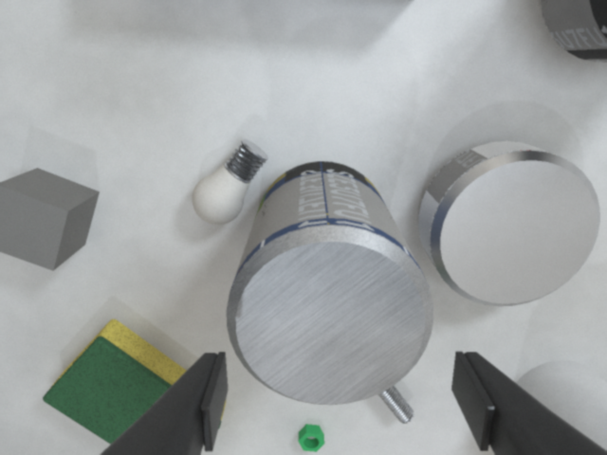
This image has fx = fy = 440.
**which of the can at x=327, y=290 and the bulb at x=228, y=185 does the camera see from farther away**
bulb

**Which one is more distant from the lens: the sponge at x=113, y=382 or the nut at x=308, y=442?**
nut

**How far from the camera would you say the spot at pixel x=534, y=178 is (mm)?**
212

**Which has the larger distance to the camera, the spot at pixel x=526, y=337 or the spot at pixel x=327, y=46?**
spot at pixel x=526, y=337

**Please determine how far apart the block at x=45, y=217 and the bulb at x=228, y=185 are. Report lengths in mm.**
92

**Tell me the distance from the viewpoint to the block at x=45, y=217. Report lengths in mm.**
221

